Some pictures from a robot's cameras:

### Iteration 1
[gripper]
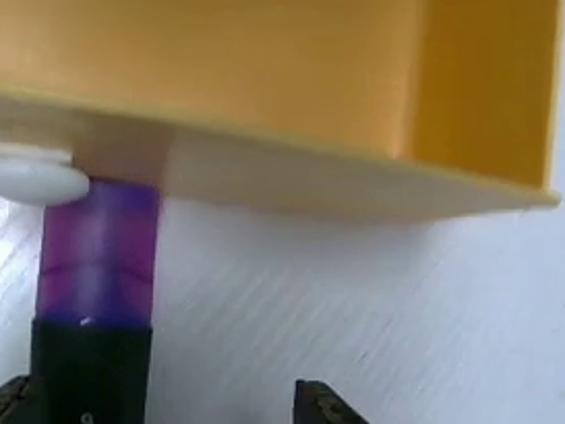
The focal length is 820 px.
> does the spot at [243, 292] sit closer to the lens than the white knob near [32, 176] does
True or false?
False.
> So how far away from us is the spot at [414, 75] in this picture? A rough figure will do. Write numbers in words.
Twenty-one centimetres.
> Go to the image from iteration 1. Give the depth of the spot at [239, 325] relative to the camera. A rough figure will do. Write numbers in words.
Twenty centimetres.

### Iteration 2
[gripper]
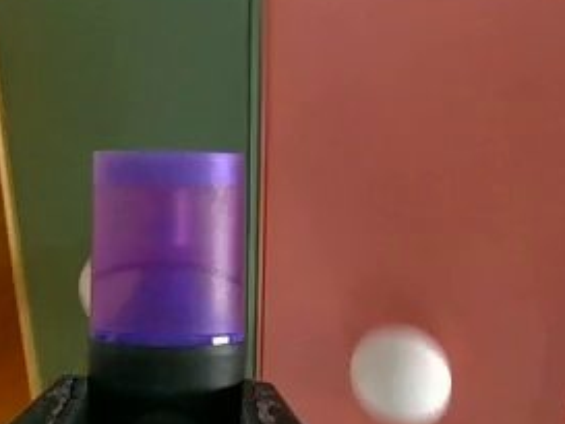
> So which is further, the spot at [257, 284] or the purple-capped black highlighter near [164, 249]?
The spot at [257, 284].
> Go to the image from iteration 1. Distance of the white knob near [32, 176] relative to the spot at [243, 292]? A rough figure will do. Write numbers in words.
Seven centimetres.

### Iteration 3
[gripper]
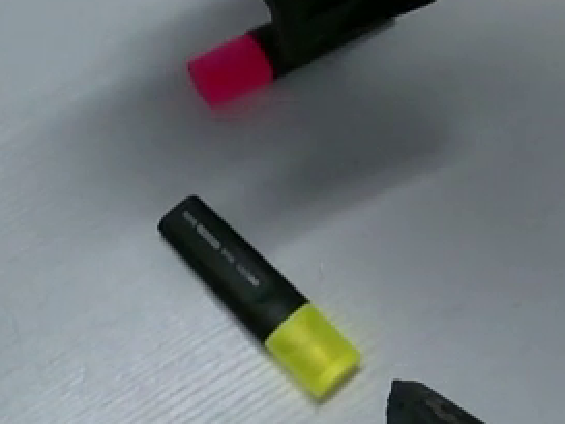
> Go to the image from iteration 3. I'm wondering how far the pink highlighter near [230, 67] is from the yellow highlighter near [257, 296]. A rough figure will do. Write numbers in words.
Eleven centimetres.
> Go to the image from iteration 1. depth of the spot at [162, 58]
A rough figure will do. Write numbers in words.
Twenty centimetres.

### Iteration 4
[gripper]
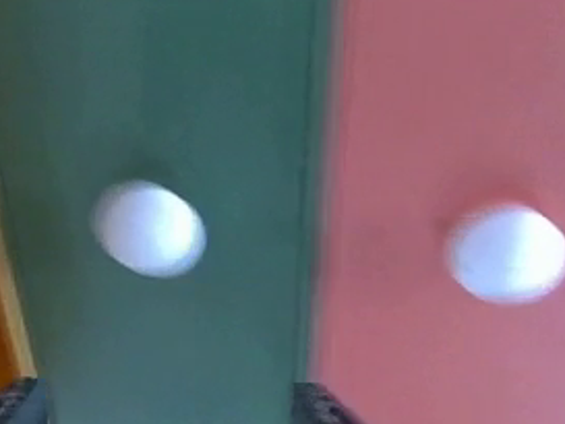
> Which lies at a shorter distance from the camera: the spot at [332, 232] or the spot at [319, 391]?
The spot at [319, 391].
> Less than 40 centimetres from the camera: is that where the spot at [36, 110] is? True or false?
True.
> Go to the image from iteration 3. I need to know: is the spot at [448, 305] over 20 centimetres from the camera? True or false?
True.
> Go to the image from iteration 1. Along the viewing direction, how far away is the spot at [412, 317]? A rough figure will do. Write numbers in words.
Twenty-one centimetres.
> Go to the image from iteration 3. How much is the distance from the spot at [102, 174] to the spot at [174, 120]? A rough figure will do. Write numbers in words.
Four centimetres.
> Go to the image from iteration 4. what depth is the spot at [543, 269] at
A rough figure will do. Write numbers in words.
Seventeen centimetres.
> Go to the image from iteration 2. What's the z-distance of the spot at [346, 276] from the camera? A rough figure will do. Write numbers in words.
Eighteen centimetres.
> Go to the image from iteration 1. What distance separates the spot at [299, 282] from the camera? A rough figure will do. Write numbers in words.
Twenty-one centimetres.
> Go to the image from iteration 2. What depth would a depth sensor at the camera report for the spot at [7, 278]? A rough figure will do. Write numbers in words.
Thirty-two centimetres.
